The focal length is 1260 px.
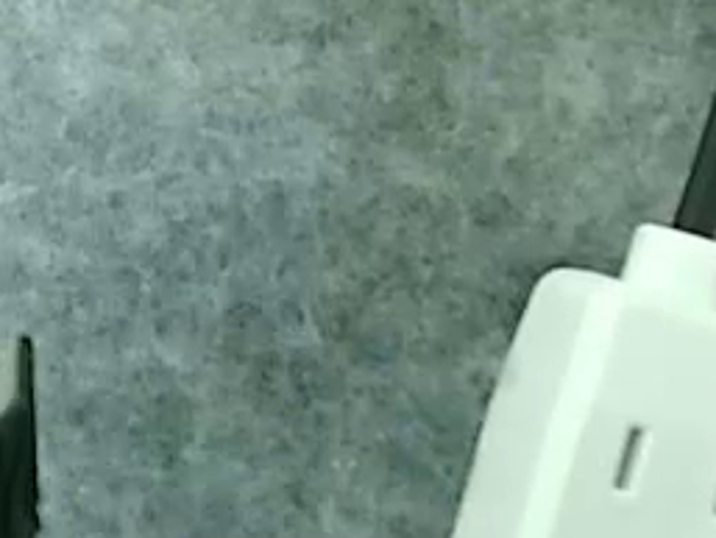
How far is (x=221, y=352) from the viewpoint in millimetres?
146

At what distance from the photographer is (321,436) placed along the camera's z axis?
0.497 feet

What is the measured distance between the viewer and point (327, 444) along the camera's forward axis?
15.2cm

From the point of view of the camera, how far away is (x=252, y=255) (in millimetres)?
145

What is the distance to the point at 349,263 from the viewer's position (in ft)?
0.484

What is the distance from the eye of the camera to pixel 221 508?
150 mm

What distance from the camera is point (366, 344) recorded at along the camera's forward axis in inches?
5.92
